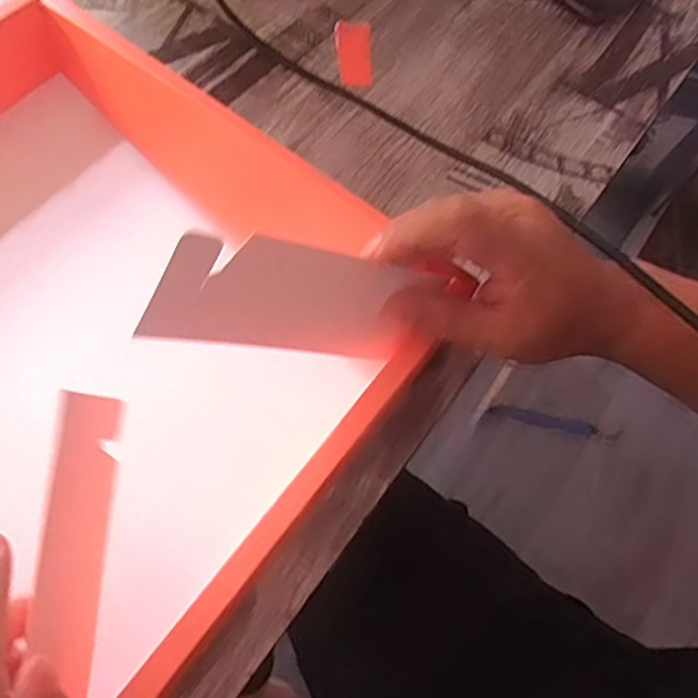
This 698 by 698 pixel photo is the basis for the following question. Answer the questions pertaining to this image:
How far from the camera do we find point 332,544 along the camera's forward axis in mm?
354

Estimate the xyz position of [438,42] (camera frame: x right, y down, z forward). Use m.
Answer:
(0.072, -0.251, 0.524)

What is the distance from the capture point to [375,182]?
17.94 inches

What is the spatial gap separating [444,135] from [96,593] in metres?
0.37

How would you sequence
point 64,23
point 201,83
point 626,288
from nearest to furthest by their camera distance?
point 626,288 → point 64,23 → point 201,83

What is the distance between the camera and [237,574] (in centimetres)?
31.8

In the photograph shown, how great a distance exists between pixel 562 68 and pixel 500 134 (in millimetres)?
95

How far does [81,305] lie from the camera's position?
0.41 m

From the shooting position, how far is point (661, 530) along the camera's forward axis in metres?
1.09

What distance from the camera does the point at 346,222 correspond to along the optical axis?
14.59 inches

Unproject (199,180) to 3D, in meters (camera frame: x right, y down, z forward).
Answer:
(-0.095, -0.107, 0.401)

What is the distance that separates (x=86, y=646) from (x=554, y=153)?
434 millimetres

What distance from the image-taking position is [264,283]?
0.27m

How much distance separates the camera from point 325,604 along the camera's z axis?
1.851 feet

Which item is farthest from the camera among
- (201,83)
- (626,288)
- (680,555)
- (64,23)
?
(680,555)

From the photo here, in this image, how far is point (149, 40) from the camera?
485 mm

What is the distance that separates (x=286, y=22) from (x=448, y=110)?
15.4 cm

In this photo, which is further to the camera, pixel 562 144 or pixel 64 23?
pixel 562 144

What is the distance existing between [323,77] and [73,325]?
0.27m

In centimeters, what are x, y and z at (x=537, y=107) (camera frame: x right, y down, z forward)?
(14.5, -18.7, 50.7)

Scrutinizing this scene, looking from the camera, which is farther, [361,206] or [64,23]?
[64,23]

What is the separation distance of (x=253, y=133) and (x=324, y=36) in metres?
0.18

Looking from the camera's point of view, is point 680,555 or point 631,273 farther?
point 680,555
